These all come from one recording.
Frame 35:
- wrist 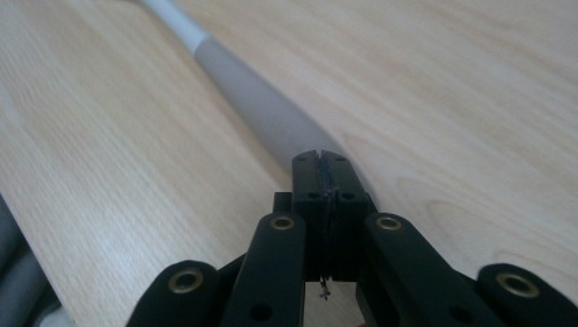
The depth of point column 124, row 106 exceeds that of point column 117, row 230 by 1.1 inches.
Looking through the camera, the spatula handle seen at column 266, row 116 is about 5.6 inches away.
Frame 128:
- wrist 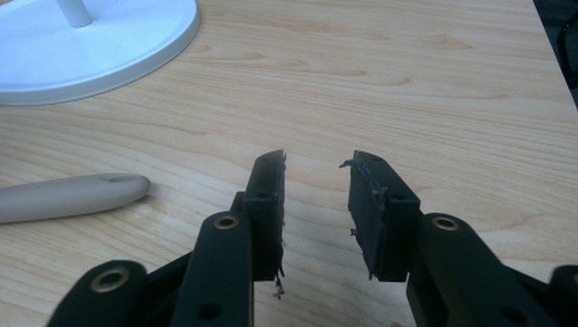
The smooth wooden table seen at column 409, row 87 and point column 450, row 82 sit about 1.3 inches from each other.
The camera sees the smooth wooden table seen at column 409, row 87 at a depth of 8.4 inches.
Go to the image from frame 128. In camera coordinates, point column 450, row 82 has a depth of 8.5 inches.
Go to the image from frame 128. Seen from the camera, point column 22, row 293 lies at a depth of 5.1 inches.
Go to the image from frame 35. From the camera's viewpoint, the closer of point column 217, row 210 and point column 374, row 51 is point column 217, row 210.
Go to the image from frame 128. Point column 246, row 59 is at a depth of 9.5 inches.
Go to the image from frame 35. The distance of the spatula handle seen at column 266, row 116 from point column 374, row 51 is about 2.9 inches.
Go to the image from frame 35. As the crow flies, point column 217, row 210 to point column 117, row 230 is 1.6 inches.
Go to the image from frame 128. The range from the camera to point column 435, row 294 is 2.5 inches.
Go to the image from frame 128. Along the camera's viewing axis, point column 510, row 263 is 5.2 inches out.
